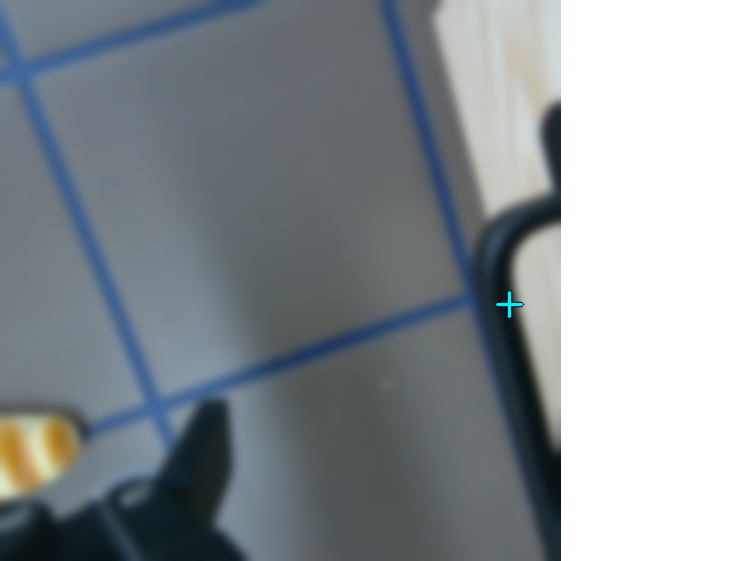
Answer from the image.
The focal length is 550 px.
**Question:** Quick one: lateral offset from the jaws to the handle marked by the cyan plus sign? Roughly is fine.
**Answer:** right by 28 mm

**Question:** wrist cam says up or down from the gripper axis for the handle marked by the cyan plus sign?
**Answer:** up

